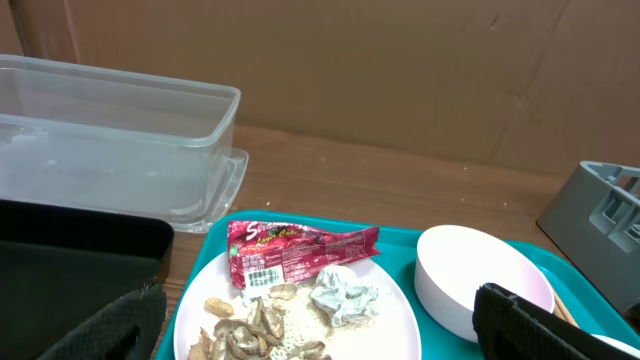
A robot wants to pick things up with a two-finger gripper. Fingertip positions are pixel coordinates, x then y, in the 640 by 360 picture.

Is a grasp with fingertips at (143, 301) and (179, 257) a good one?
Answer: No

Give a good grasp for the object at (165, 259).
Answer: [[147, 274], [186, 269]]

